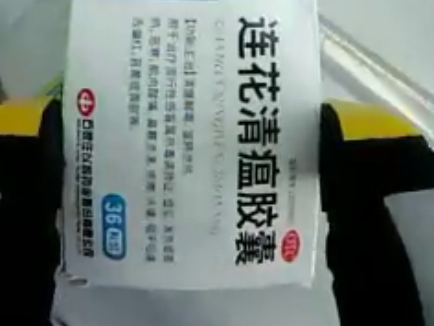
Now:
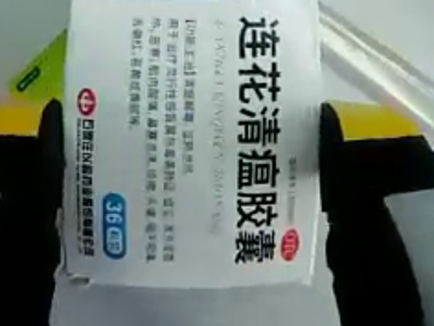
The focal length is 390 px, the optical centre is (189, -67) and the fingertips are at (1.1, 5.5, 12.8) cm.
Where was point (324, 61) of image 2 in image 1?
[325, 68]
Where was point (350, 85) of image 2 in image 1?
[351, 94]
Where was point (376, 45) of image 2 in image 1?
[376, 58]
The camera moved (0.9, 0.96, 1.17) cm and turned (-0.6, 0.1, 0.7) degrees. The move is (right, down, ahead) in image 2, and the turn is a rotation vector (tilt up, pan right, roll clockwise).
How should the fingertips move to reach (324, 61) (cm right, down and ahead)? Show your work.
Same point in image 1: (325, 68)
Lens distortion: too large to triangulate
Estimated depth ~ 15.8 cm
Right of the camera ~ 5.9 cm
Down from the camera ~ 5.7 cm
Offset = (right, down, depth) - fingertips = (5.9, 5.7, 15.8) - (1.1, 5.5, 12.8) = (4.8, 0.2, 3.0) cm
Would the fingertips close on that exact spot? no
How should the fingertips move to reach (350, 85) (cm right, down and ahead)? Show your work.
Same point in image 1: (351, 94)
Lens distortion: too large to triangulate
Estimated depth ~ 14.9 cm
Right of the camera ~ 6.9 cm
Down from the camera ~ 6.6 cm
Offset = (right, down, depth) - fingertips = (6.9, 6.6, 14.9) - (1.1, 5.5, 12.8) = (5.8, 1.1, 2.1) cm
Would the fingertips close on that exact spot? no
